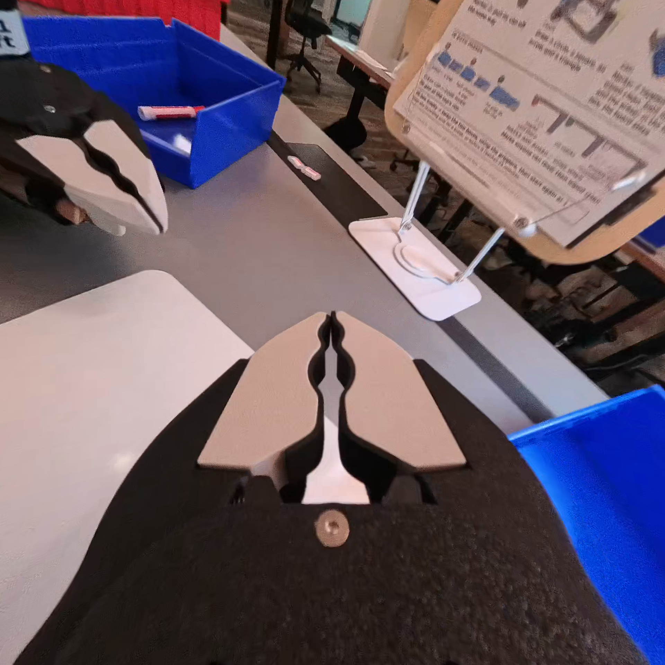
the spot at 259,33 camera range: 394 centimetres
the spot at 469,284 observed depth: 50 centimetres
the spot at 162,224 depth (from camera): 20 centimetres
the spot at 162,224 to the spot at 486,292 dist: 50 centimetres
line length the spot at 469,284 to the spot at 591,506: 34 centimetres
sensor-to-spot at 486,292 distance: 50 centimetres
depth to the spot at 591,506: 30 centimetres
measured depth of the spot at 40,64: 20 centimetres
